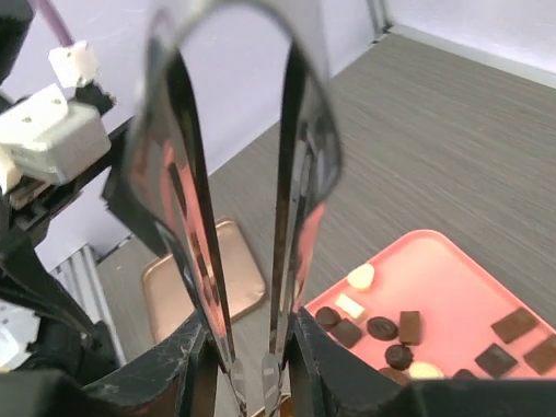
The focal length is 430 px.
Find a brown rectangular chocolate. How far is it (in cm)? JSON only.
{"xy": [519, 322], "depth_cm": 41.9}
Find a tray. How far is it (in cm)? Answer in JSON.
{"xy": [425, 274], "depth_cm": 49.9}
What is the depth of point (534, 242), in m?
0.467
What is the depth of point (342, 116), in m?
0.715
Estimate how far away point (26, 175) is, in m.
0.254
